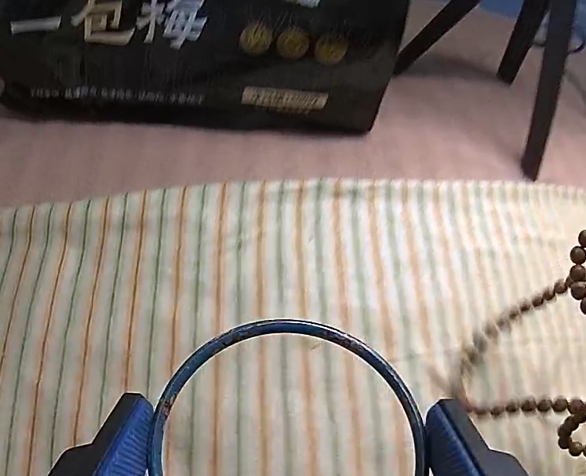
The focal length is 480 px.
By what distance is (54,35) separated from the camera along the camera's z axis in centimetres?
23.0

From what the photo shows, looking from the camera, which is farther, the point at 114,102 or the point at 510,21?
the point at 510,21

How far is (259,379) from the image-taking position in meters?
0.19

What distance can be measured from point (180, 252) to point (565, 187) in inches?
9.87

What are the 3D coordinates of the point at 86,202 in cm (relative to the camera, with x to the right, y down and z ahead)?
(-10.0, -1.9, 22.0)

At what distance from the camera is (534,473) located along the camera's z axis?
0.18 m

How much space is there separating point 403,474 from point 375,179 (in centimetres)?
16.0

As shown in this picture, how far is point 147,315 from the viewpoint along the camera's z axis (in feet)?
0.64

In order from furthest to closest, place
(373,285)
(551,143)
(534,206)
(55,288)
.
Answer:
(551,143) → (534,206) → (373,285) → (55,288)

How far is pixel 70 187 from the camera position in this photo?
23.1 centimetres

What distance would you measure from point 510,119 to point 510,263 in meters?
0.15

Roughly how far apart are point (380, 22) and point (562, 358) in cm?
20.0

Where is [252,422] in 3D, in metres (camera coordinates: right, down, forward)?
(-0.015, 0.071, 0.177)

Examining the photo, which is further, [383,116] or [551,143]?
[551,143]

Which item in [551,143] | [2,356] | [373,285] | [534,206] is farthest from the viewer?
[551,143]

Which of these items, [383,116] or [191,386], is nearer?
[191,386]

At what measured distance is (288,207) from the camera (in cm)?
24.1

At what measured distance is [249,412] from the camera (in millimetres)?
179

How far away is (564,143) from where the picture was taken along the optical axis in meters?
0.34

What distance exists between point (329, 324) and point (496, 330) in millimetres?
84

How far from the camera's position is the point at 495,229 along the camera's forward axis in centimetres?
25.6

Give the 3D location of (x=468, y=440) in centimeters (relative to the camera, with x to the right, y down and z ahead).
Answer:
(3.8, 4.3, 9.3)

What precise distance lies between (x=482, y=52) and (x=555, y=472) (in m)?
0.35
